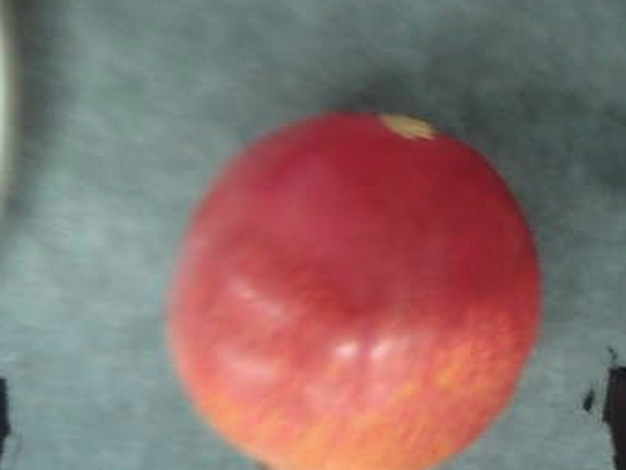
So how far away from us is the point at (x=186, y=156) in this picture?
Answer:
Approx. 23.9 cm
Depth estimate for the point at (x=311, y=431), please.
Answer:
Approx. 15.4 cm
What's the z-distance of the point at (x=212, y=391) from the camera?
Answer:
Approx. 16.0 cm
